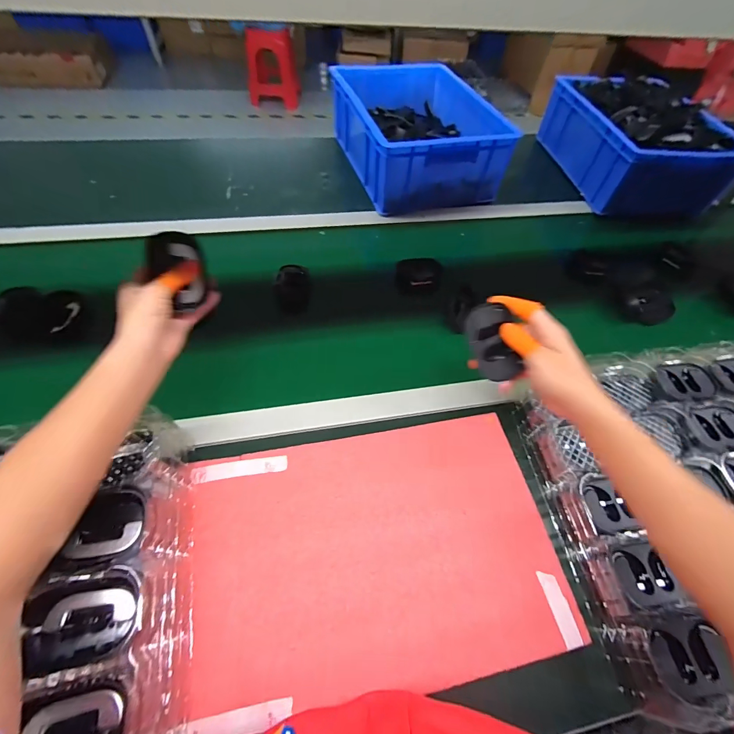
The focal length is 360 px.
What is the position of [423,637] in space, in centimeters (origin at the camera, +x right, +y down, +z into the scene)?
(5.8, 27.7, 36.5)

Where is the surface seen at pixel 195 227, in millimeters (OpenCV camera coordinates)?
(-345, -282, 734)

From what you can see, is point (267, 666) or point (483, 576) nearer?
point (267, 666)

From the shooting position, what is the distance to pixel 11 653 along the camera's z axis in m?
0.24

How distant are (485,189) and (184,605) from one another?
0.87 m

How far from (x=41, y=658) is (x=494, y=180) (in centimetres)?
95.0

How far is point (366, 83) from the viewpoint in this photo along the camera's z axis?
0.83 meters

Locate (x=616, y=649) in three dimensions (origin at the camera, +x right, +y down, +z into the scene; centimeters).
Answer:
(25.7, 29.1, 36.4)

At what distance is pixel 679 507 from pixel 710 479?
0.703ft

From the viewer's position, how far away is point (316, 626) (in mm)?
370

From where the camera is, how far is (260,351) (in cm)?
60.2

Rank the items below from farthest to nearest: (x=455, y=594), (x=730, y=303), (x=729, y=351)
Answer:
(x=730, y=303) > (x=729, y=351) > (x=455, y=594)

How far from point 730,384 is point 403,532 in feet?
1.77

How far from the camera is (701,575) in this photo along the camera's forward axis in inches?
11.17

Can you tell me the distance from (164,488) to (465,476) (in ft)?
1.14

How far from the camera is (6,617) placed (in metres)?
0.25

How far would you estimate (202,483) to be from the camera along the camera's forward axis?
0.44 meters

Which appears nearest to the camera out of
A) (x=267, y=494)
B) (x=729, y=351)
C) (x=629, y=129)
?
(x=267, y=494)

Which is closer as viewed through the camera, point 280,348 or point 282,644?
point 282,644

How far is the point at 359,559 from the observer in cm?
40.2

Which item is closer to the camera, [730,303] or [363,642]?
[363,642]

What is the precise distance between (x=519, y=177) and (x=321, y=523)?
1034 mm

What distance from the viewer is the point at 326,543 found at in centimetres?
40.9
